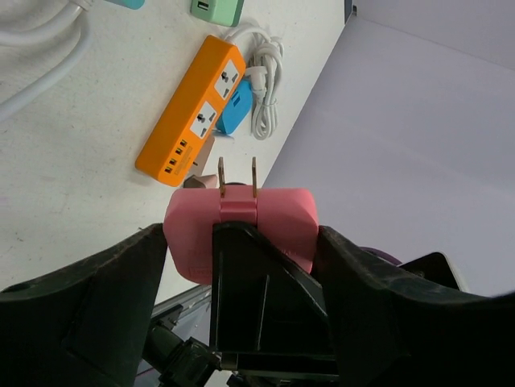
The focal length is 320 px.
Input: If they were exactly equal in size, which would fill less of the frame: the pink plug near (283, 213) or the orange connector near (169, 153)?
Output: the orange connector
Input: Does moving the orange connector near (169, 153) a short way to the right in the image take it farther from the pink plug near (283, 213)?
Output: no
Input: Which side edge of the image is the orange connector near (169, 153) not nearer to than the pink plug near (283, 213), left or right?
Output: right
